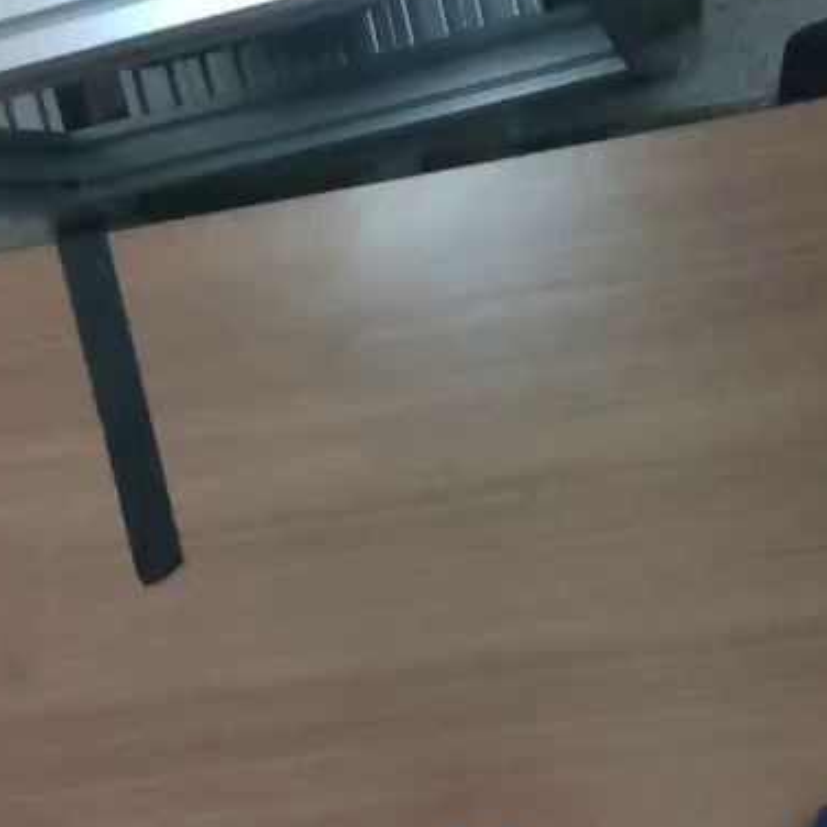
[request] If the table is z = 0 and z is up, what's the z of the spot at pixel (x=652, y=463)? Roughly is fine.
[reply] Its height is 0cm.
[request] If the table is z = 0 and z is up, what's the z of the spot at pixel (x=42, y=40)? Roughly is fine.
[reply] It's 6cm up.
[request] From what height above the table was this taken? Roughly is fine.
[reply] The camera is at 56cm.
